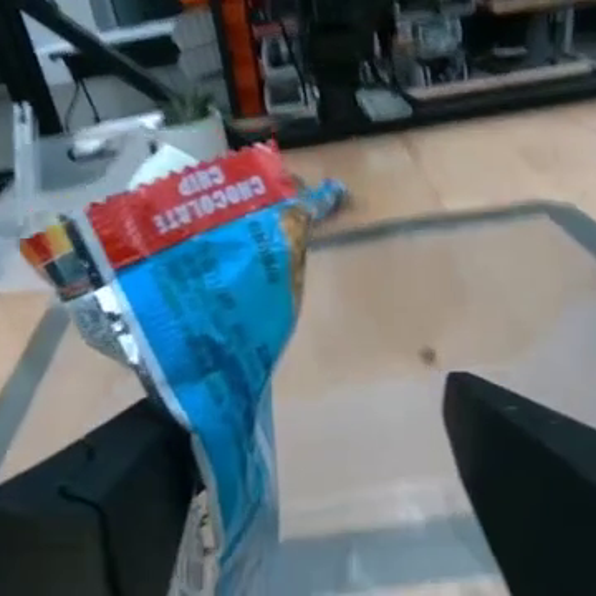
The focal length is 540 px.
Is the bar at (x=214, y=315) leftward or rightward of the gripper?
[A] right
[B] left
B
